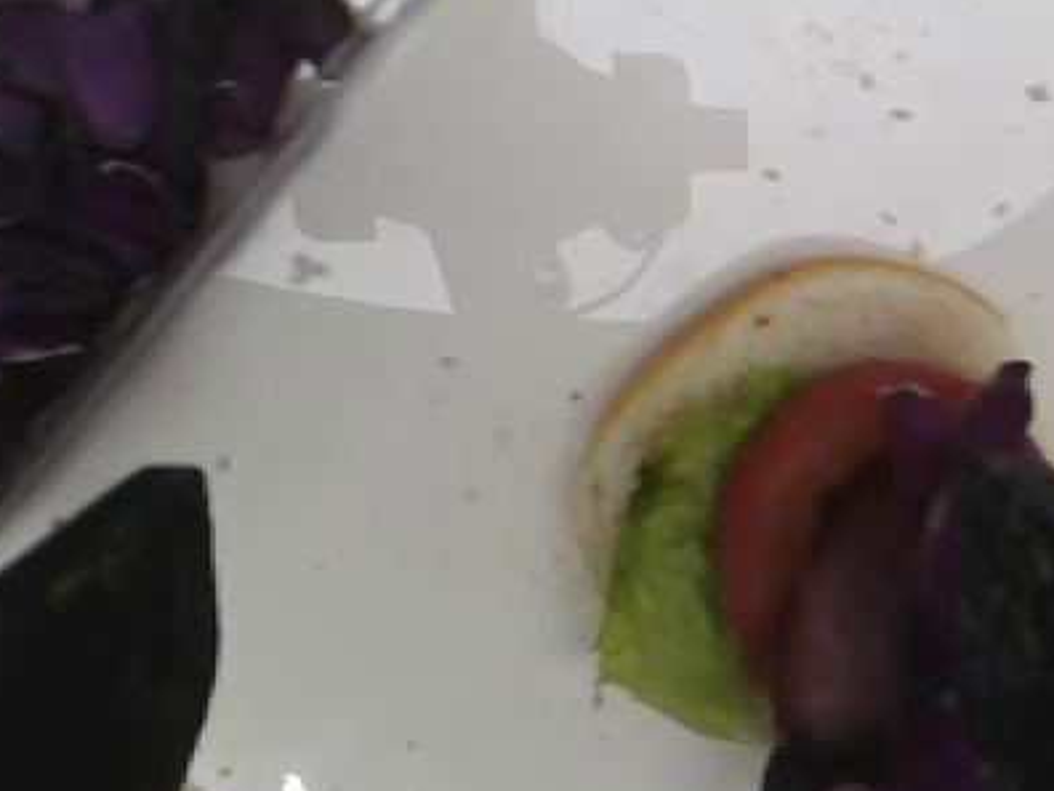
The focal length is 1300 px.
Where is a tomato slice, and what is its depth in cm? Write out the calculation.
Pixel: (823, 432)
Edge pixels: (724, 614), (895, 364)
Size in the image = sqrt((895 - 724)^2 + (614 - 364)^2) = 303 px
True size: about 5.0 cm
Distance from the camera = focal length * true size / size in the image = 1300 * 5.0 / 303 = 21.5 cm
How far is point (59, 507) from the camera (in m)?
0.23
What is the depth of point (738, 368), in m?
0.22
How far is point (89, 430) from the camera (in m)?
0.23
